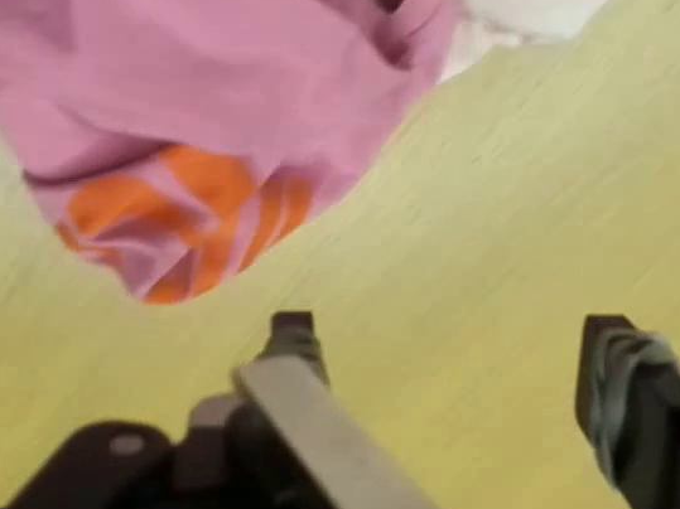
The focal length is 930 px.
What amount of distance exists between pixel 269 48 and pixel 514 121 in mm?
136

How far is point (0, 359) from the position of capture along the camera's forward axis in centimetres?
45.6

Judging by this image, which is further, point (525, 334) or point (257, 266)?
point (525, 334)

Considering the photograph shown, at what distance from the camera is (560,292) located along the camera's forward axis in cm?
50.1

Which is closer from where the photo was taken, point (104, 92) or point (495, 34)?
point (104, 92)

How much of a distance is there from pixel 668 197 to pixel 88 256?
0.928 feet

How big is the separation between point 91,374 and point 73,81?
19.6cm

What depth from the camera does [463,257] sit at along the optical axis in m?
0.47

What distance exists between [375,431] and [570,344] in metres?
0.12

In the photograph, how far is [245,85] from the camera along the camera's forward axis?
0.34 metres

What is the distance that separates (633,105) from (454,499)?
0.978ft

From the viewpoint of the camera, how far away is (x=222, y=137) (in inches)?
14.02

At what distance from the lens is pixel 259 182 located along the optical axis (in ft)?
1.25

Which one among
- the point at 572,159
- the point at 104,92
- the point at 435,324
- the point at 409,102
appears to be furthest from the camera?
the point at 435,324

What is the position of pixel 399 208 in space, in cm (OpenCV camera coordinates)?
(2.8, -2.2, 44.0)

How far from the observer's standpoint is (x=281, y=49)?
1.094 feet

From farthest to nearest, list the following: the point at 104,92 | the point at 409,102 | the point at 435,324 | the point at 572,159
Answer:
the point at 435,324
the point at 572,159
the point at 409,102
the point at 104,92

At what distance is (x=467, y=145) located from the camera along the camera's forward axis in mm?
424

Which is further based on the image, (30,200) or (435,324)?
(435,324)

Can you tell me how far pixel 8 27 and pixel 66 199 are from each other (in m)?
0.08

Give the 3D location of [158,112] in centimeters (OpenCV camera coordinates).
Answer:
(-6.8, -5.3, 34.2)

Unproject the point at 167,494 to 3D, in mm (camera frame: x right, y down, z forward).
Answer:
(-21, 29, 111)

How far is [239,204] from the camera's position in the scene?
0.39m
